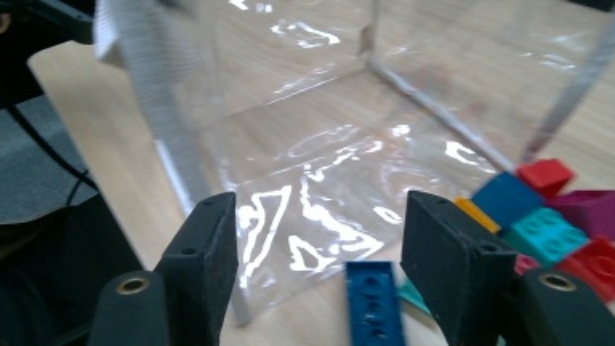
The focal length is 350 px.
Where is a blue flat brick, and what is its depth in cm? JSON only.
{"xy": [373, 314], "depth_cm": 20.8}
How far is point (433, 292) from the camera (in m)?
0.084
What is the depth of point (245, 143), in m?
0.320
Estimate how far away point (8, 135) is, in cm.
137.3
